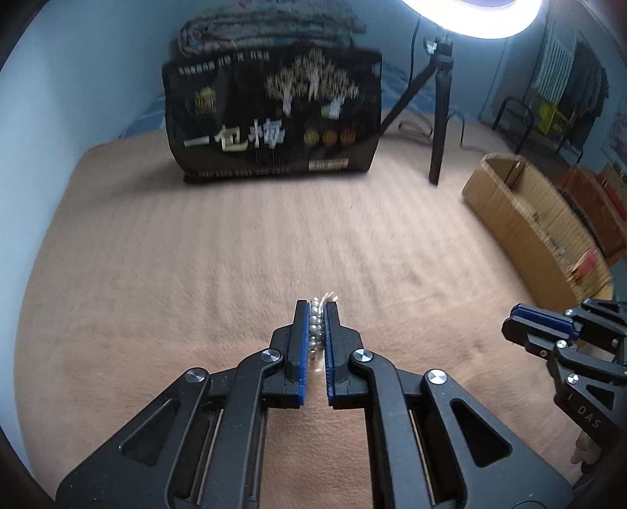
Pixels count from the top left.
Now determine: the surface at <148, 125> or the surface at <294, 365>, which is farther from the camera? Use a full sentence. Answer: Of the pair the surface at <148, 125> and the surface at <294, 365>, the one farther out is the surface at <148, 125>.
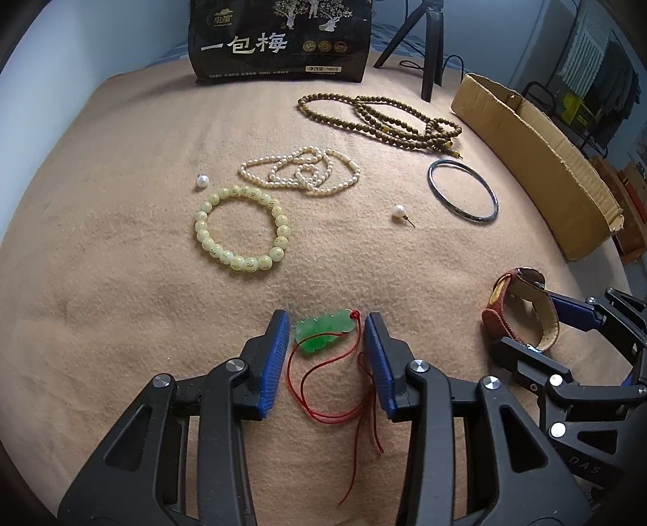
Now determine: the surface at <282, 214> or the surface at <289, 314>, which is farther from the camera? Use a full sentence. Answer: Of the pair the surface at <282, 214> and the surface at <289, 314>, the one farther out is the surface at <282, 214>.
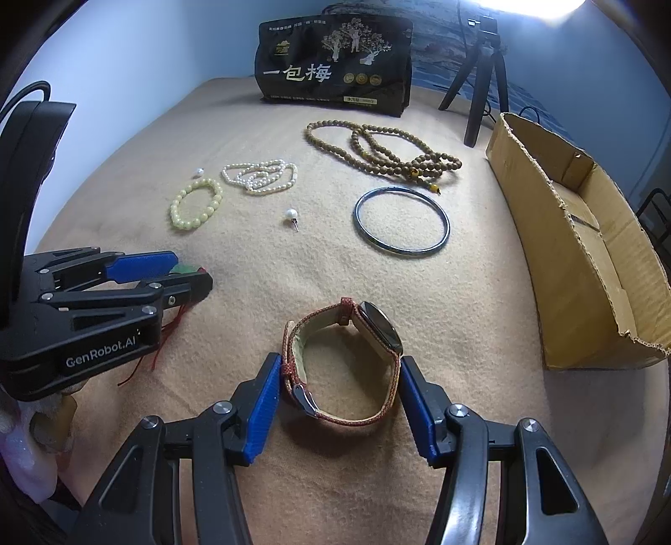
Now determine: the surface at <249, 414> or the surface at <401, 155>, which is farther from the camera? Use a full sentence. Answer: Of the pair the surface at <249, 414> and the surface at <401, 155>, the one farther out is the surface at <401, 155>.
